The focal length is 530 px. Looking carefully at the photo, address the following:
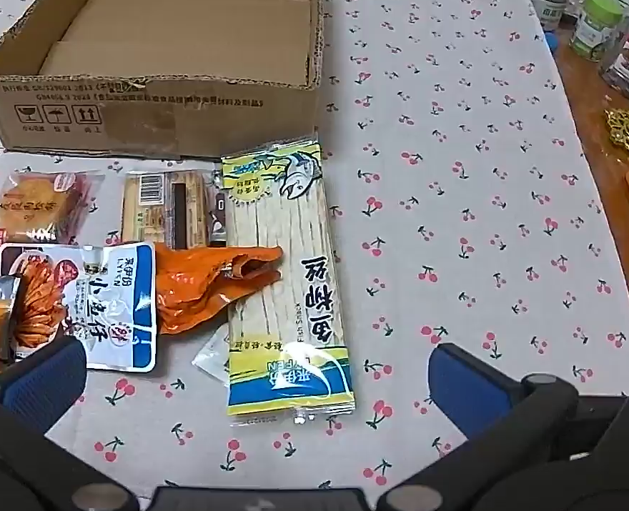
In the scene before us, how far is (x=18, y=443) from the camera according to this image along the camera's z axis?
64mm

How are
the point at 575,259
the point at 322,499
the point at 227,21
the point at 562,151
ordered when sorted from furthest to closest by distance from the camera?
the point at 227,21, the point at 562,151, the point at 575,259, the point at 322,499

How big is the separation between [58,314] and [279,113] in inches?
7.64

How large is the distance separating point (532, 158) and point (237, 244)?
0.909 feet

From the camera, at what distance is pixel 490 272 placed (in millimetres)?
367

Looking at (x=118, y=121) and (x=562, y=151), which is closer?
(x=118, y=121)

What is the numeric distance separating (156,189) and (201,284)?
9.3cm

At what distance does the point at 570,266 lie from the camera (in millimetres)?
379

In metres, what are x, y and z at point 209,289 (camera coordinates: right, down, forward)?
(-0.058, 0.019, 0.292)

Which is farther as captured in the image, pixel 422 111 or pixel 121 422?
pixel 422 111

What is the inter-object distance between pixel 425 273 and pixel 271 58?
239mm

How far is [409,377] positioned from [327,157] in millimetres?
182

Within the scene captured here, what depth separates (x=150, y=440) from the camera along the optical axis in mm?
277

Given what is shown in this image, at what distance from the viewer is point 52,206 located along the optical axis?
32.4 cm

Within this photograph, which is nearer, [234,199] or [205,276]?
[205,276]

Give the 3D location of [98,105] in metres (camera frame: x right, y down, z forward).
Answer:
(-0.149, -0.104, 0.338)

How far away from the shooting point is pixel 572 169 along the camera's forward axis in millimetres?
437

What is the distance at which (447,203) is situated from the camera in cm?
39.7

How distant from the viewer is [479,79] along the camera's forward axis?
0.493 m

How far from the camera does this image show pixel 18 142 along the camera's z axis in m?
0.366

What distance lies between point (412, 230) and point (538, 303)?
10.7 cm

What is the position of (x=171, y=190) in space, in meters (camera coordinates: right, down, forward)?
(-0.096, -0.044, 0.348)

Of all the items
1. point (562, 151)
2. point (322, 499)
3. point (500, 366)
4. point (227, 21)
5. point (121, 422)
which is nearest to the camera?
point (322, 499)
